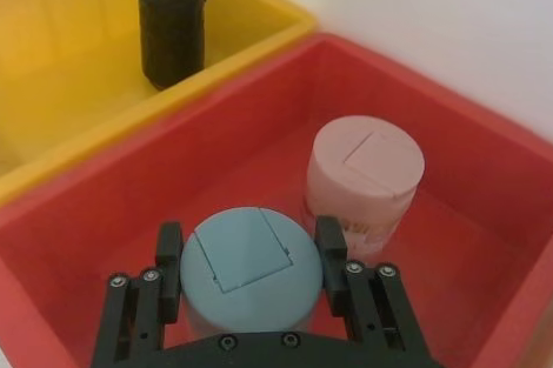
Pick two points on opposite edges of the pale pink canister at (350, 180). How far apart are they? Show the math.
Physical size ≈ 4.7 cm
Edge pixels: (310, 160), (408, 209)
Size in pixels = √((408 − 310)² + (209 − 160)²) = 110 px
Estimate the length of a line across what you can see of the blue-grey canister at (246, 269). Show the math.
Physical size ≈ 4.9 cm
Edge pixels: (180, 269), (321, 269)
Size in pixels = 321 − 180 = 141 px
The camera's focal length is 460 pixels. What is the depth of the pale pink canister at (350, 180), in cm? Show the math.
Distance = focal length × physical size ÷ size in pixels = 460 × 4.7 ÷ 110 = 19.7 cm
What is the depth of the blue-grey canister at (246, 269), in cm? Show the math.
Distance = focal length × physical size ÷ size in pixels = 460 × 4.9 ÷ 141 = 16.0 cm
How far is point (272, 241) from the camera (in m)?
0.17
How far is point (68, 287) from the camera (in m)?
0.24
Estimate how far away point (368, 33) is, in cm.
30.0
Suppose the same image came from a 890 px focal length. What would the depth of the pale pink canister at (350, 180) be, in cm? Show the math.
Distance = focal length × physical size ÷ size in pixels = 890 × 4.7 ÷ 110 = 38.0 cm
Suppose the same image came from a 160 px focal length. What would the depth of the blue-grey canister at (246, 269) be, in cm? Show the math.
Distance = focal length × physical size ÷ size in pixels = 160 × 4.9 ÷ 141 = 5.6 cm
